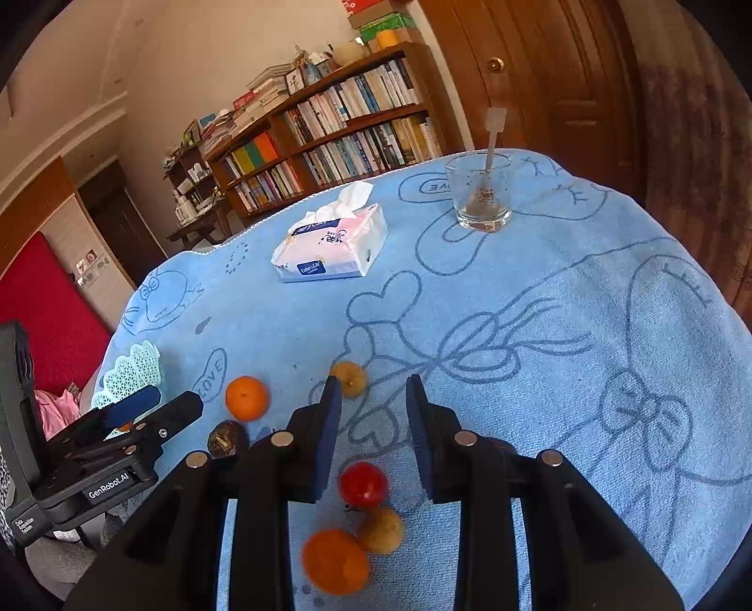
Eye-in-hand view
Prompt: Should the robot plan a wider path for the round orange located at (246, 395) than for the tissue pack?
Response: No

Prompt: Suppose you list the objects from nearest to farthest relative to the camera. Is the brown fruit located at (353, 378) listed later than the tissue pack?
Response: No

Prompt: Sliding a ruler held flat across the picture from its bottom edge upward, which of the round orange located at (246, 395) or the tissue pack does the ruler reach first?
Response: The round orange

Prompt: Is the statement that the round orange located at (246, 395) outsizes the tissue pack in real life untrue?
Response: Yes

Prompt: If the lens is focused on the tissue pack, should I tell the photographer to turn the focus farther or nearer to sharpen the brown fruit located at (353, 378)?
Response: Nearer

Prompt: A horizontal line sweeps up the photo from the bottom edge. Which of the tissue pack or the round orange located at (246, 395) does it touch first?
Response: The round orange

